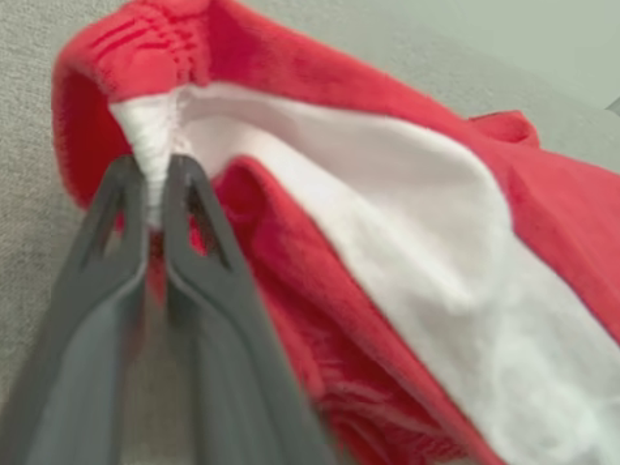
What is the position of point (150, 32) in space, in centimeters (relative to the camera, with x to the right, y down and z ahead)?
(-2.4, -3.1, 9.5)

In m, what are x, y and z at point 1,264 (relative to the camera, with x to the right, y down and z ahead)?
(-0.072, 0.009, 0.142)

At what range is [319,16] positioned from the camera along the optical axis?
1.174 feet

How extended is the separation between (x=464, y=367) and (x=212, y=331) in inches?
2.63

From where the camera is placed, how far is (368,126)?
0.346ft

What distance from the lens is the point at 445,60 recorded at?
0.448 metres

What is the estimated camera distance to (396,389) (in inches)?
5.32

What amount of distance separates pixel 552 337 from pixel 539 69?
3.212 feet

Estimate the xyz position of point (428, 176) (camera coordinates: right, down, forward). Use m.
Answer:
(0.018, -0.009, 0.111)

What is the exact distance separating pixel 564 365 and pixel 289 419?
0.347 feet

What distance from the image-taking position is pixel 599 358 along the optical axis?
162 millimetres

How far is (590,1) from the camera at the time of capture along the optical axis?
96.6 centimetres

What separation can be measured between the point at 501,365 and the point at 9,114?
5.33 inches

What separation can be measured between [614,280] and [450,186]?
72mm

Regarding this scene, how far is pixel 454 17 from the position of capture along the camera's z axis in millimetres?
907

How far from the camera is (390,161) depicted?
10.9cm

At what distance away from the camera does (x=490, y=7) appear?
913 mm
